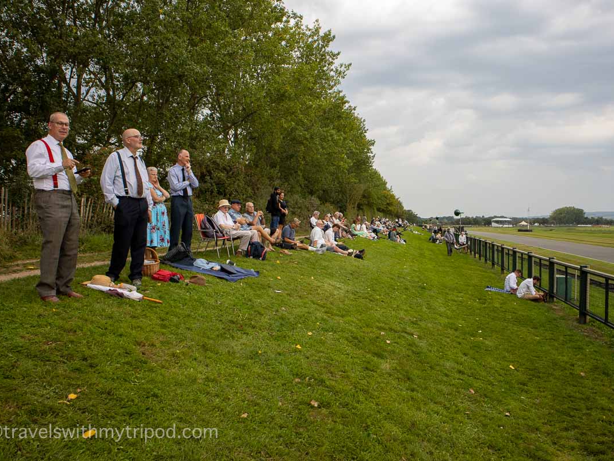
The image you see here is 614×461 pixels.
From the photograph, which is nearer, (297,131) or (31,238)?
(31,238)

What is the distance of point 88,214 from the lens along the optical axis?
12.4 m

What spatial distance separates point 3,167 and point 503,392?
17944 millimetres

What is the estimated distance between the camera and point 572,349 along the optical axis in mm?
8281

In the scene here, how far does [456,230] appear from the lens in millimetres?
44837

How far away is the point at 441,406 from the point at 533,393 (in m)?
2.02

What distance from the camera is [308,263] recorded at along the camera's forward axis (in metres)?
12.1

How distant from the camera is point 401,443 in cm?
420

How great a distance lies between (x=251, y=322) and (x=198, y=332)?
1.01m

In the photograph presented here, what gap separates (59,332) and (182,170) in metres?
4.21

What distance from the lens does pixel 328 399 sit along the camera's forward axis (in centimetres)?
459

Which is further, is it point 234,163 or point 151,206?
point 234,163

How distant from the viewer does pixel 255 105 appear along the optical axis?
77.2ft

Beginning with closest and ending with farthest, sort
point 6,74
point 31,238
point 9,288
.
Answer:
point 9,288 < point 31,238 < point 6,74

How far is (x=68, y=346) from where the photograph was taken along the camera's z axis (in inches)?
163

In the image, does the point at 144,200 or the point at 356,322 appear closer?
the point at 144,200

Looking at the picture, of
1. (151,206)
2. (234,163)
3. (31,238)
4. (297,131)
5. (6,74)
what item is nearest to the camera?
(151,206)

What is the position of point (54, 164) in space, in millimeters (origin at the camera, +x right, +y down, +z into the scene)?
(-3022, -791, 4868)

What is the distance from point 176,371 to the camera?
14.1ft

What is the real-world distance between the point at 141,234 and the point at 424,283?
1053cm

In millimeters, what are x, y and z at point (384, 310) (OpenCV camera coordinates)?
(1801, 1841, 9073)

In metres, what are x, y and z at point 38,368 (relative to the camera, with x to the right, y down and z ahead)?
(-2.43, 1.25, 3.69)

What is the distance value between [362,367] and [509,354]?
13.0 ft
